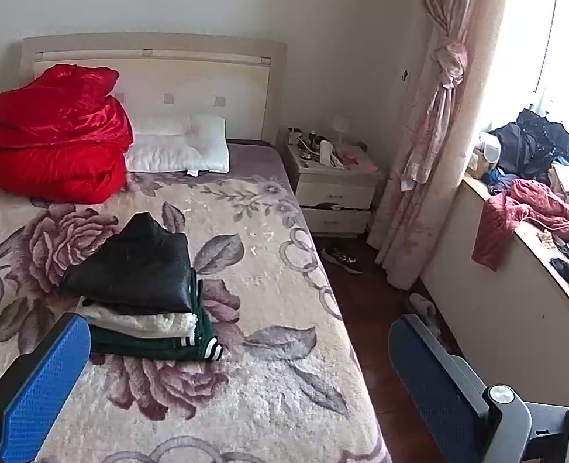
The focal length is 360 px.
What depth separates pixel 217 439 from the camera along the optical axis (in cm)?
86.3

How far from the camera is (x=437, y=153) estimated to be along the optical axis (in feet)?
6.478

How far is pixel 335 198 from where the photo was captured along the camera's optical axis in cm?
252.9

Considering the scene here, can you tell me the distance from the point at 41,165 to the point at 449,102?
85.83 inches

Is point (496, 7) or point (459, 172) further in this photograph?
point (459, 172)

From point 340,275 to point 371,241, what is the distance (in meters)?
0.463

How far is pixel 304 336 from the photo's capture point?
1.260 m

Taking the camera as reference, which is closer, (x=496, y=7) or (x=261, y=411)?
(x=261, y=411)

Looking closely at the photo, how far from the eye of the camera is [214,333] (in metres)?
1.182

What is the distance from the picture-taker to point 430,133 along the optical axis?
193.6 centimetres

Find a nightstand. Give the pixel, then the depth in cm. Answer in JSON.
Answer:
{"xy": [335, 184], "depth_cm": 245.8}

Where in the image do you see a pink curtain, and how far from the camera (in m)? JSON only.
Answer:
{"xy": [446, 79], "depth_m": 1.697}

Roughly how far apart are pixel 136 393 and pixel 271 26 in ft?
7.239

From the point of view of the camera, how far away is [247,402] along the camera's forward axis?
0.985 meters

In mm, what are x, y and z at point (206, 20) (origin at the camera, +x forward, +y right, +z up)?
(1978, -466, 1346)

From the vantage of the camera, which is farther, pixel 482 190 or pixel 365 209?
pixel 365 209

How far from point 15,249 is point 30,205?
0.353 m

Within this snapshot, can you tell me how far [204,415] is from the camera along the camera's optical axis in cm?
91.6

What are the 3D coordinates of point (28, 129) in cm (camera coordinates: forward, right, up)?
(135.2, -120.8, 48.8)
